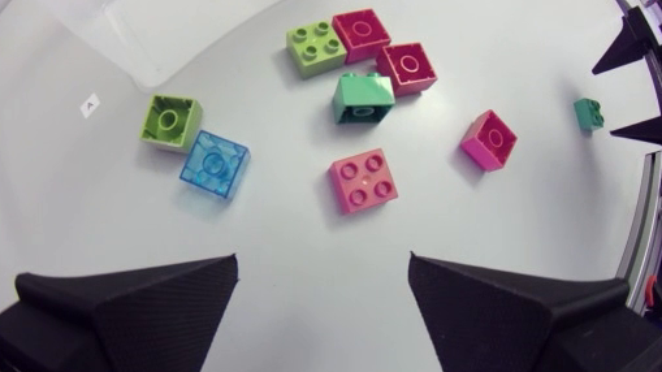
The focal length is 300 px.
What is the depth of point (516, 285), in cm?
5.2
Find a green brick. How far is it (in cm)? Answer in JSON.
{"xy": [312, 40], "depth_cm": 18.0}
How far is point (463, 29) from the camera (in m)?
0.22
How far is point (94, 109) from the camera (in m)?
0.18
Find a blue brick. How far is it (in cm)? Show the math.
Location: (220, 156)
Edge pixels: (205, 189), (226, 139)
Size in pixels = sqrt((226 - 205)^2 + (189 - 139)^2) = 54 px
True size: about 3.1 cm
Distance = focal length * true size / size in pixels = 300 * 3.1 / 54 = 17.2 cm
